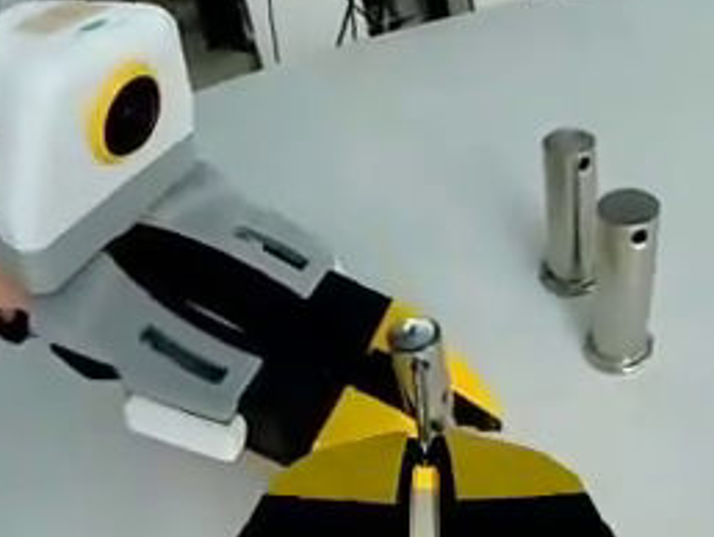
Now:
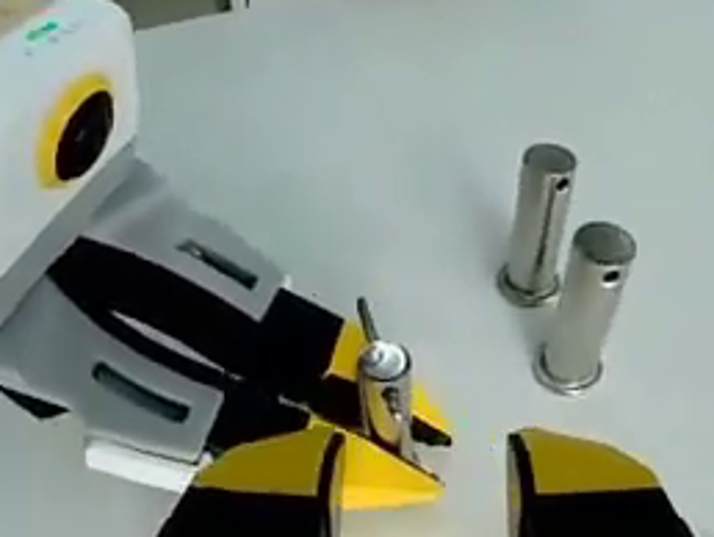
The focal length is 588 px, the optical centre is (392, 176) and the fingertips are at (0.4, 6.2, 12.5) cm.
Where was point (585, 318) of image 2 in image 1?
[623, 290]
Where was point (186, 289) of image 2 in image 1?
[239, 269]
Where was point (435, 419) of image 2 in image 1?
[482, 400]
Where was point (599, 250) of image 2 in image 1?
[622, 213]
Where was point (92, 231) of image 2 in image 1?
[151, 218]
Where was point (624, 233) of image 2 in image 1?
[646, 196]
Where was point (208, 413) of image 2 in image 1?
[245, 377]
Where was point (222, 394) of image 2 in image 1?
[261, 360]
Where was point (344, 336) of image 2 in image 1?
[390, 314]
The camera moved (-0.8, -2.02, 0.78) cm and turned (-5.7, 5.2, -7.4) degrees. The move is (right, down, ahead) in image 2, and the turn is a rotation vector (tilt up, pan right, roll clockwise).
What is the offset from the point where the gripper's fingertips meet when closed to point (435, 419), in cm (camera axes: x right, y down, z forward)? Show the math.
Match in image 1: (482, 400)
Lens distortion: large, but it has little effect on this depth
With the camera's turn undone = (482, 400) rotated by (5.7, -5.2, 7.4) degrees = (401, 340)
Shift in y = 340 - 419 = -79 px
Pixels from centre = 340 - 176 = 164 px
Depth = (focal length × move down - pixels from centre × move ahead) / shift = (588 × (-2.02) - 164 × 0.78) / (-79) = (-1187.76 - 127.92) / (-79) = -1315.68 / (-79) = 16.7 cm
Right of the camera ≈ 1.3 cm
Down from the camera ≈ 7.3 cm
From the fingertips = (right, down, depth) - fingertips = (1.3, 7.3, 16.7) - (0.4, 6.2, 12.5) = (0.9, 1.1, 4.2) cm
Between the fingers? no
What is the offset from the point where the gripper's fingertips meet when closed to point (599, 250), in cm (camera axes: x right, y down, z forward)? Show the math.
Match in image 1: (622, 213)
Lens distortion: small
With the camera's turn undone = (622, 213) rotated by (5.7, -5.2, 7.4) degrees = (559, 179)
Shift in y = 179 - 250 = -71 px
Pixels from centre = 179 - 176 = 3 px
Depth = (focal length × move down - pixels from centre × move ahead) / shift = (588 × (-2.02) - 3 × 0.78) / (-71) = (-1187.76 - 2.34) / (-71) = -1190.1 / (-71) = 16.8 cm
Right of the camera ≈ 6.2 cm
Down from the camera ≈ 2.2 cm
From the fingertips = (right, down, depth) - fingertips = (6.2, 2.2, 16.8) - (0.4, 6.2, 12.5) = (5.8, -4.0, 4.3) cm
Between the fingers? no
